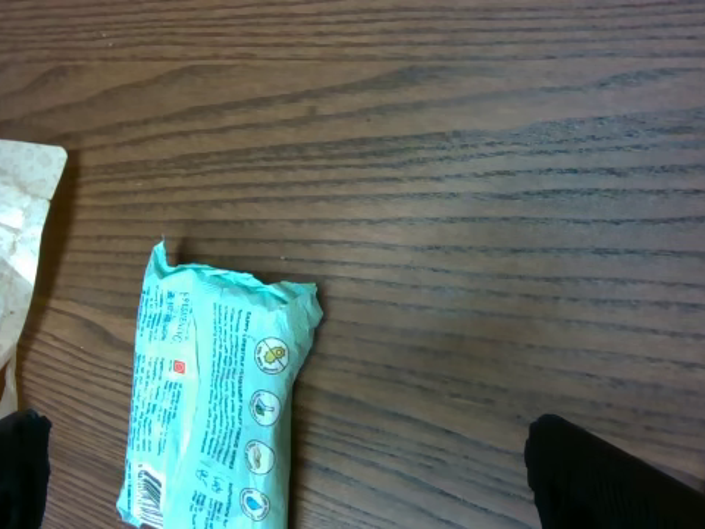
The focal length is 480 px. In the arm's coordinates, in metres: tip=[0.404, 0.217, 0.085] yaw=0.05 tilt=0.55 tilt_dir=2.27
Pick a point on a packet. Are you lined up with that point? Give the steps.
Packet: pixel (218, 397)
Spot straight below the gripper: (384, 355)
Error right in the picture ~ -0.058 m
Error up in the picture ~ -0.015 m
Picture right, in the arm's axes = (cos(yaw), sin(yaw)) = (cos(0.05), sin(0.05)) = (0.999, 0.050)
Picture up, in the arm's axes = (-sin(yaw), cos(yaw)) = (-0.050, 0.999)
Move = error right * picture right + error up * picture up = -0.058 * (0.999, 0.050) + (-0.015) * (-0.050, 0.999) = (-0.057, -0.018) m
Target = tip + move = (0.404, 0.217) + (-0.057, -0.018) = (0.347, 0.199) m
Distance to move = sqrt((-0.057)**2 + (-0.018)**2) = 0.060 m
Lined up (within 0.02 m)? 0.060 >= 0.02, so no
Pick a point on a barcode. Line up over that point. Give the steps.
Barcode: pixel (147, 492)
Spot straight below the gripper: (384, 355)
Error right in the picture ~ -0.092 m
Error up in the picture ~ -0.058 m
Picture right, in the arm's axes = (cos(yaw), sin(yaw)) = (cos(0.05), sin(0.05)) = (0.999, 0.050)
Picture up, in the arm's axes = (-sin(yaw), cos(yaw)) = (-0.050, 0.999)
Move = error right * picture right + error up * picture up = -0.092 * (0.999, 0.050) + (-0.058) * (-0.050, 0.999) = (-0.089, -0.063) m
Target = tip + move = (0.404, 0.217) + (-0.089, -0.063) = (0.315, 0.154) m
Distance to move = sqrt((-0.089)**2 + (-0.063)**2) = 0.109 m
Already lined up (within 0.02 m)? 0.109 >= 0.02, so no
